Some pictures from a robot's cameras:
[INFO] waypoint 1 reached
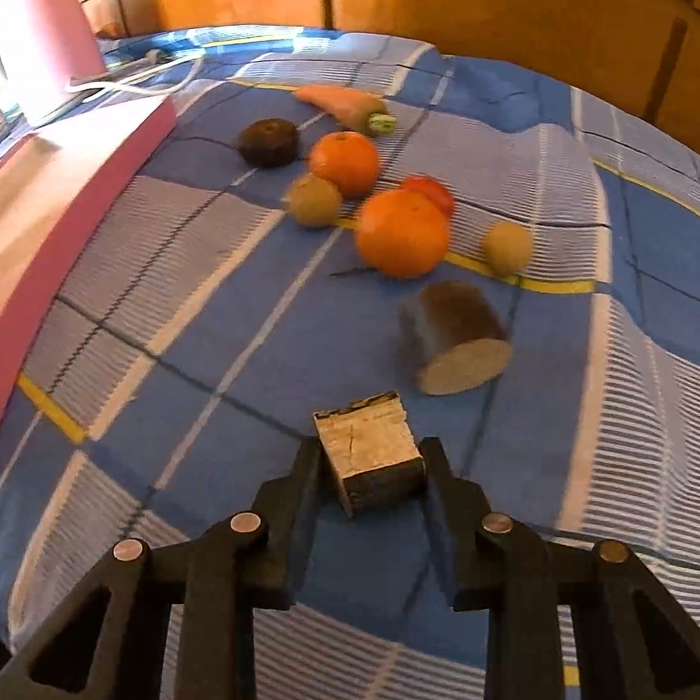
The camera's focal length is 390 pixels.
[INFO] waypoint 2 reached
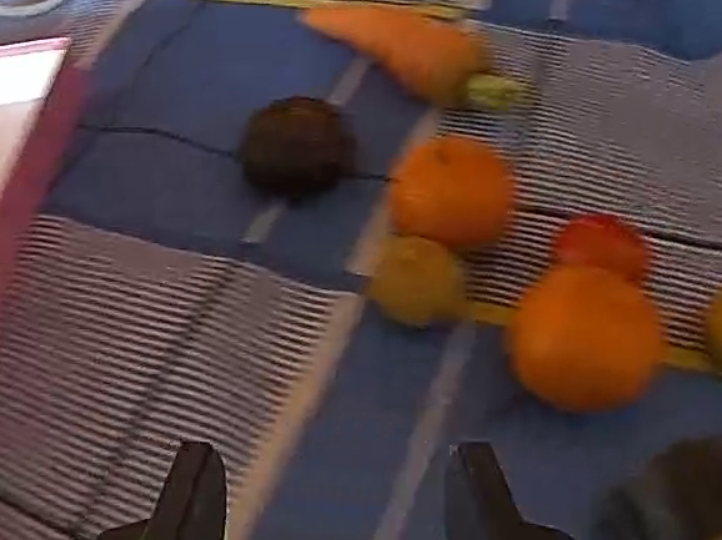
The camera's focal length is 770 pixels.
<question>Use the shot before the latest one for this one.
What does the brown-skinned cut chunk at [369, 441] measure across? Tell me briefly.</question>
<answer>The brown-skinned cut chunk at [369, 441]: about 24mm.</answer>
